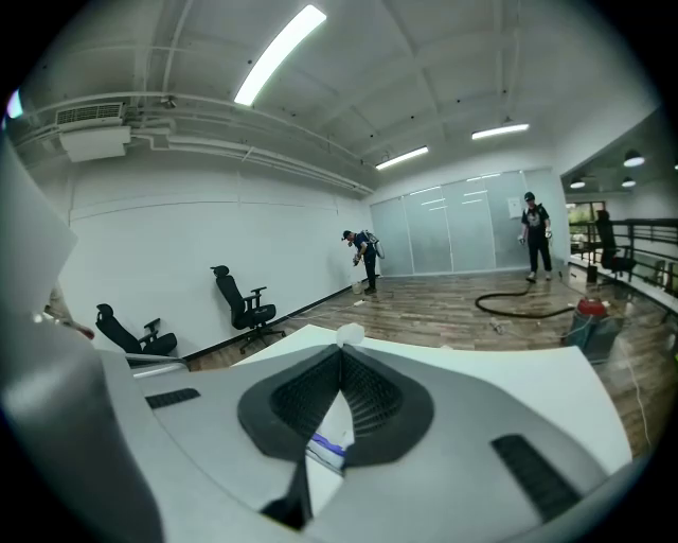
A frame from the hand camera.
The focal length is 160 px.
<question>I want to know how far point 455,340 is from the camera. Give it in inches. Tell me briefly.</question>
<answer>In camera coordinates, point 455,340 has a depth of 50.4 in.</answer>
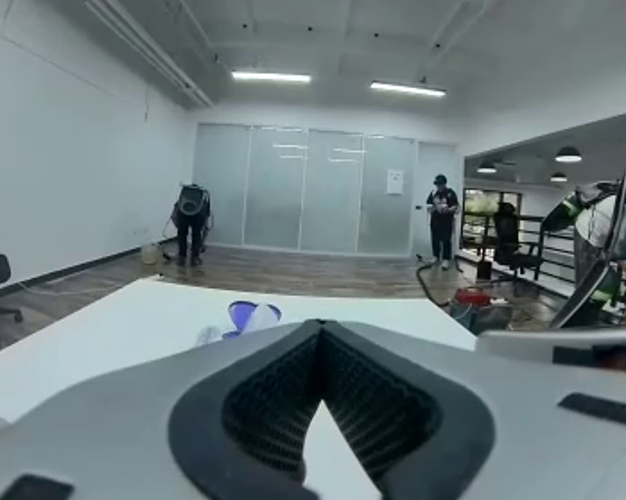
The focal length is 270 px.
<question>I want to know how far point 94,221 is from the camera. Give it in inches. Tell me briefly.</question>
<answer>In camera coordinates, point 94,221 has a depth of 104.5 in.</answer>
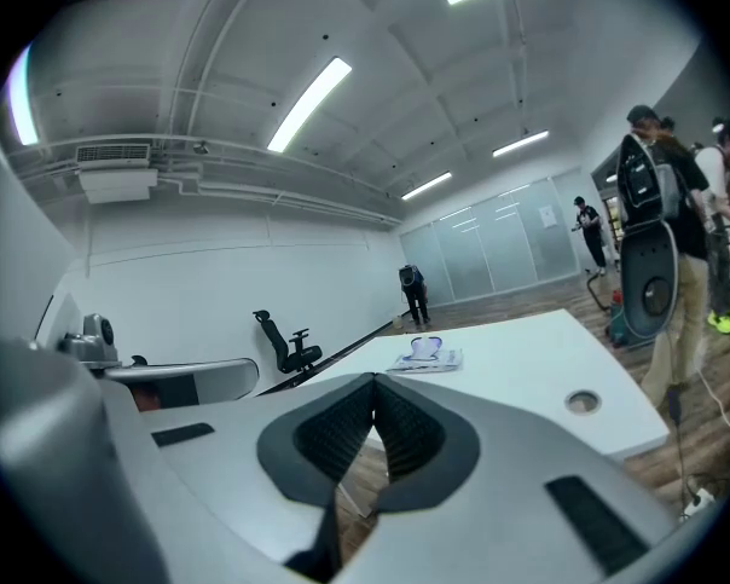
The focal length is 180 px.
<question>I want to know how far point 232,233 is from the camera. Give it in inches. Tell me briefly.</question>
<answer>In camera coordinates, point 232,233 has a depth of 90.1 in.</answer>
